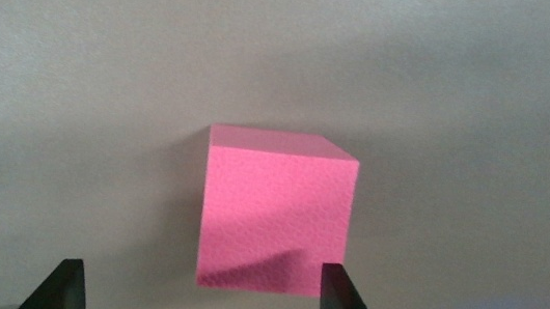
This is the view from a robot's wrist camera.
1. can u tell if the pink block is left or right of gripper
Right.
